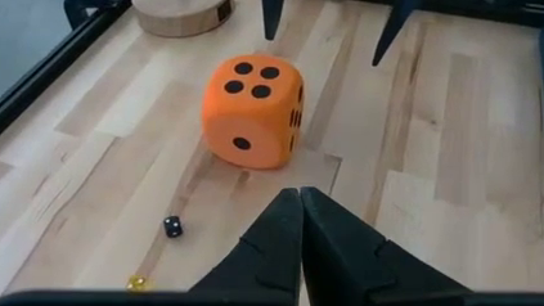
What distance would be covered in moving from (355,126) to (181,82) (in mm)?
208

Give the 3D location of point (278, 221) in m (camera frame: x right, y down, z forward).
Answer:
(0.001, 0.014, 0.084)

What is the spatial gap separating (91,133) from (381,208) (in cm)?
30.7

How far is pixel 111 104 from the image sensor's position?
46.9 centimetres

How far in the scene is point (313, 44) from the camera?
52.3 centimetres

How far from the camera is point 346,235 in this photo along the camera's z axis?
0.078 metres

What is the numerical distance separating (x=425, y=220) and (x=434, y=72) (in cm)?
19.8

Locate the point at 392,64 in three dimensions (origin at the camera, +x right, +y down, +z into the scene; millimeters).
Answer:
(143, -105, 492)

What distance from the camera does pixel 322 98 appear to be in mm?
463

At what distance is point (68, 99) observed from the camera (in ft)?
1.568

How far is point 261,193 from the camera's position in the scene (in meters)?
0.389

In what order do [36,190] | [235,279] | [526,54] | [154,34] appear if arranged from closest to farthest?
[235,279] < [36,190] < [526,54] < [154,34]

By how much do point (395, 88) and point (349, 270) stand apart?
0.431 m

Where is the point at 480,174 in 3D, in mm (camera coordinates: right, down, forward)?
(194, 19, 392)

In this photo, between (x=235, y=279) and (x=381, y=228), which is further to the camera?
(x=381, y=228)

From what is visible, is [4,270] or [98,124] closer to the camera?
[4,270]

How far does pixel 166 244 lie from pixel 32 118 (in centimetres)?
23.7

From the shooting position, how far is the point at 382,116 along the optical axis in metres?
0.443

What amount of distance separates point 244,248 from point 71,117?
45.0 cm

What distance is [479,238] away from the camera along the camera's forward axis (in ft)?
1.156

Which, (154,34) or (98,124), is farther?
(154,34)

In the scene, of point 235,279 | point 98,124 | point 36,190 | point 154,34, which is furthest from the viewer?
point 154,34

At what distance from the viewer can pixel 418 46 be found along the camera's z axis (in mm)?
511
